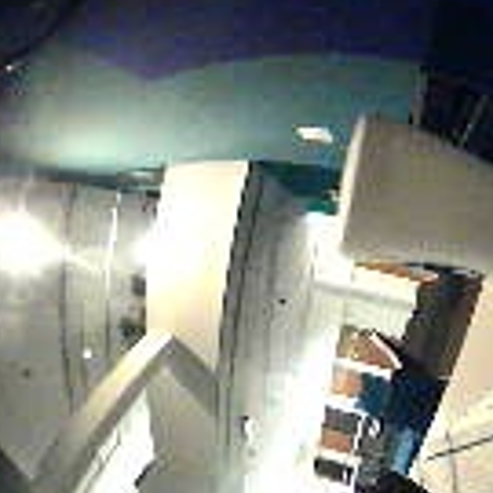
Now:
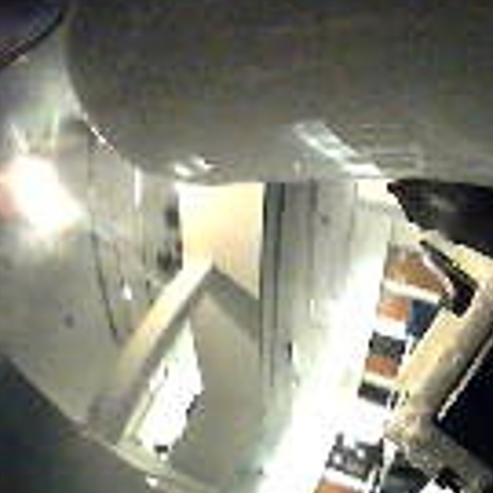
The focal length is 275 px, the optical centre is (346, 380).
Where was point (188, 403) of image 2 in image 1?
[137, 474]
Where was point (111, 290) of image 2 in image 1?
[72, 347]
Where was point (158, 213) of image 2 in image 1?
[126, 279]
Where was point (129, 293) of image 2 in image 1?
[89, 353]
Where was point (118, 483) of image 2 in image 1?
out of view
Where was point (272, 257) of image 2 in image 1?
[231, 333]
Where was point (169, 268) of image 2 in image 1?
[131, 334]
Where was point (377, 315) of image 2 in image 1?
[331, 393]
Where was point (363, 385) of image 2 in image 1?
[318, 460]
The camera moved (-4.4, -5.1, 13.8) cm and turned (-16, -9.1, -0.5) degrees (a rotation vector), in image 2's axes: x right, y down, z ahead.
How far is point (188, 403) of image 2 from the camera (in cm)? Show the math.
In image 1: (137, 474)
Lens distortion: too large to triangulate
Estimated depth ≈ 441.5 cm
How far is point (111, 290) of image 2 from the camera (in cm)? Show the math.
In image 1: (72, 347)
Lens distortion: too large to triangulate
Estimated depth ≈ 329.9 cm
